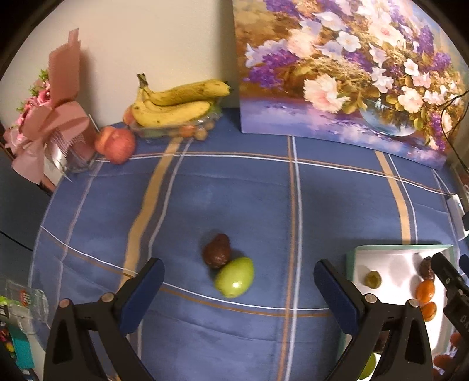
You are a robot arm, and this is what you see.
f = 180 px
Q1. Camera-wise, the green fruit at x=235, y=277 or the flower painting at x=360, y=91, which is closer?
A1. the green fruit

